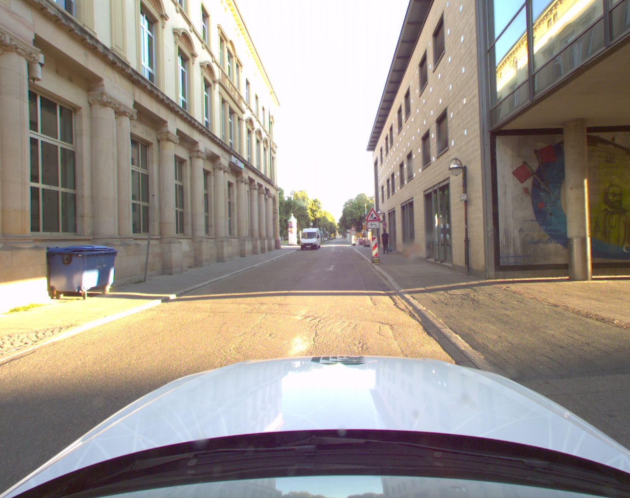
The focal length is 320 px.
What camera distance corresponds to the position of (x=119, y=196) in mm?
11032

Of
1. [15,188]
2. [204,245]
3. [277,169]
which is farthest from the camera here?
[277,169]

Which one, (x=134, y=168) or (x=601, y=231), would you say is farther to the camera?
(x=134, y=168)

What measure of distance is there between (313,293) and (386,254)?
15033 mm

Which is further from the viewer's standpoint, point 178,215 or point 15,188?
point 178,215

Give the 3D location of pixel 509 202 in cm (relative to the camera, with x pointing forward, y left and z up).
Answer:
(890, -556, 130)

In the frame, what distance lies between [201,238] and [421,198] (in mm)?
11463

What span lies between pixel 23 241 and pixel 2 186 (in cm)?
122

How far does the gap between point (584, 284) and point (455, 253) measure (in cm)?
429

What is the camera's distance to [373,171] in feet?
122

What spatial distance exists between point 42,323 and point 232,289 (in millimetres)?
4533

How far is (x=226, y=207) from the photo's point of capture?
818 inches

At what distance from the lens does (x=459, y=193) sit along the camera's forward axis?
1076cm

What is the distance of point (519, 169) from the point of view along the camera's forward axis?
29.0ft

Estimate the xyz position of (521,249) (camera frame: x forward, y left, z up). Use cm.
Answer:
(891, -588, 0)

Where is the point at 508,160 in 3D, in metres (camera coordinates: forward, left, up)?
(8.86, -5.55, 2.49)

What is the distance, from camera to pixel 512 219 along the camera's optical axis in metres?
8.92

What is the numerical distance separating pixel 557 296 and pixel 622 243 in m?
4.55

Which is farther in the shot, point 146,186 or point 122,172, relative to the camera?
point 146,186

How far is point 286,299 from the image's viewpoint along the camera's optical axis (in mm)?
8092

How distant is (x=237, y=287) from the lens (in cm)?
1046

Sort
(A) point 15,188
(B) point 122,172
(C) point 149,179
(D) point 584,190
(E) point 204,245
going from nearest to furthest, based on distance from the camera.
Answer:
1. (A) point 15,188
2. (D) point 584,190
3. (B) point 122,172
4. (C) point 149,179
5. (E) point 204,245

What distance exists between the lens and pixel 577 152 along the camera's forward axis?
7.98m
